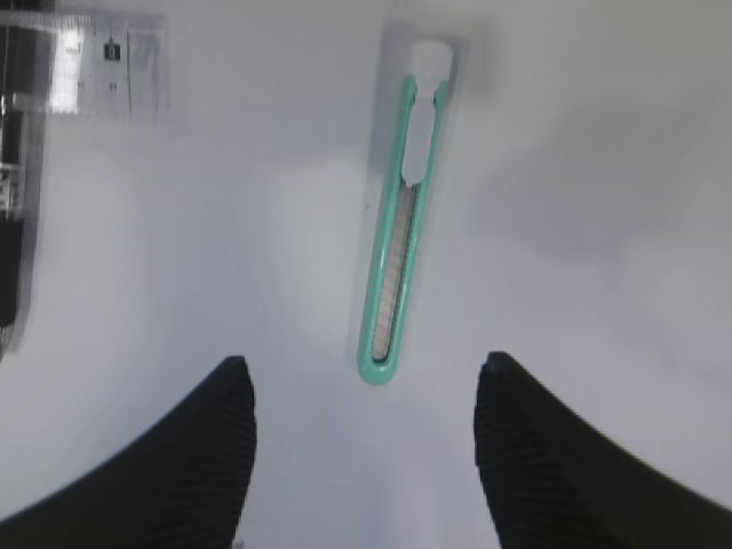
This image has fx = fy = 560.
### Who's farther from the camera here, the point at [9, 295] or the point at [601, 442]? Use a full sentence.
Of the point at [9, 295] and the point at [601, 442], the one with the larger depth is the point at [9, 295].

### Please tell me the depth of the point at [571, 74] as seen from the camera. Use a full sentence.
The camera is separated from the point at [571, 74] by 20.9 centimeters.

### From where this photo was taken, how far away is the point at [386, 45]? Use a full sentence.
The point at [386, 45] is at a depth of 20.1 centimeters.

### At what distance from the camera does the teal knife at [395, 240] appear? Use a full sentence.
The depth at the teal knife at [395, 240] is 21.5 centimeters.

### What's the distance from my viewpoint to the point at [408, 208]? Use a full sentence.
The point at [408, 208] has a depth from the camera of 21.1 centimeters.

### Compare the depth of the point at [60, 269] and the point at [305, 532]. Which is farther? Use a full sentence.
When the point at [60, 269] and the point at [305, 532] are compared by camera distance, the farther is the point at [305, 532].

